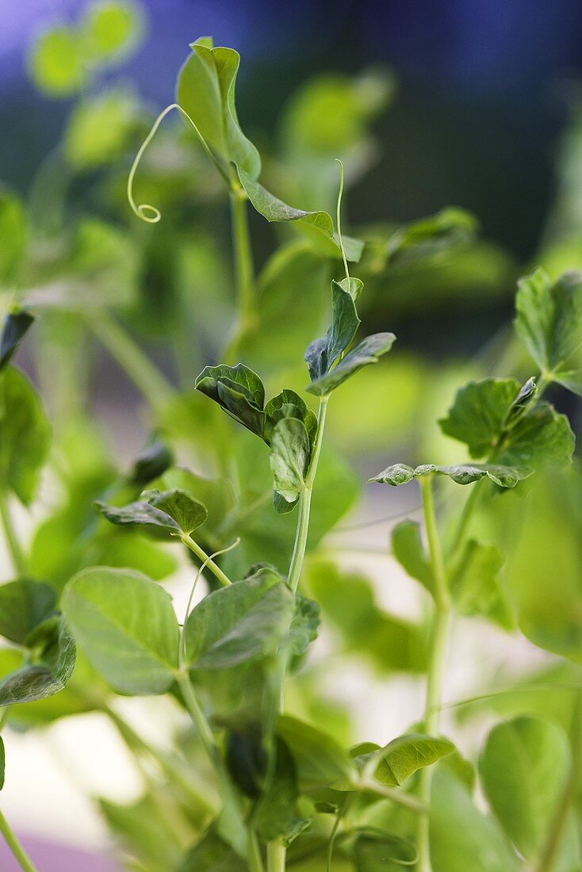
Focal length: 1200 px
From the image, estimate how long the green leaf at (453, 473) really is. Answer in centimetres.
3.5 cm
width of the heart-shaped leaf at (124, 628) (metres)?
0.022 m
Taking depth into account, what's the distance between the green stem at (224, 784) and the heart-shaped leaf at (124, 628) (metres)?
0.039 m
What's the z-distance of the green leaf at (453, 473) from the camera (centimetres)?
26.1 cm
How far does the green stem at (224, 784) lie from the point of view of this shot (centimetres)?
25.5 cm
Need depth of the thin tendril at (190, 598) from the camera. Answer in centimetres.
27.0 cm
